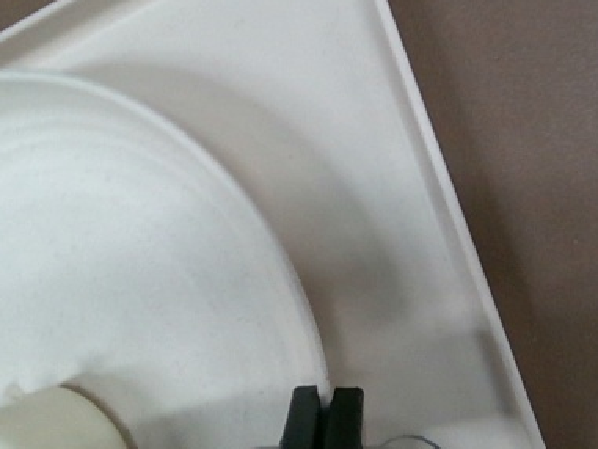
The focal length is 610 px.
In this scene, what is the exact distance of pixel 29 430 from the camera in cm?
18.6

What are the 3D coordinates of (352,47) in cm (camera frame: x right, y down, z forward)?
(1.5, -4.9, 16.6)

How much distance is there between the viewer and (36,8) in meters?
0.211

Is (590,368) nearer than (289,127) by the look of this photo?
Yes

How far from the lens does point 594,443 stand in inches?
6.17

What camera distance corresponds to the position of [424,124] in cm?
15.5

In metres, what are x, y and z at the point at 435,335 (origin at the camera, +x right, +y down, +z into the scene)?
(0.038, 0.031, 0.167)

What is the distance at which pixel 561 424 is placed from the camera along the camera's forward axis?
0.160 meters

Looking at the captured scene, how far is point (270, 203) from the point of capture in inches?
7.13

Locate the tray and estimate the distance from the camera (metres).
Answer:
[335, 41], 0.167 metres

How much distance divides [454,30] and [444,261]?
6.3cm

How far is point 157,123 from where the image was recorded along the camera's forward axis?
0.567 feet

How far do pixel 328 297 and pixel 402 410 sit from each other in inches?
1.51

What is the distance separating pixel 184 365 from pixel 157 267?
30mm

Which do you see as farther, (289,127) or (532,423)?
(289,127)

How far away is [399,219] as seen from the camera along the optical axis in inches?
6.58

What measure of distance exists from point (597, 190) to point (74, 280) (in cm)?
15.7

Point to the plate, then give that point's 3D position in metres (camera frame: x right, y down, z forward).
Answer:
(99, 247), at (-0.060, 0.007, 0.193)
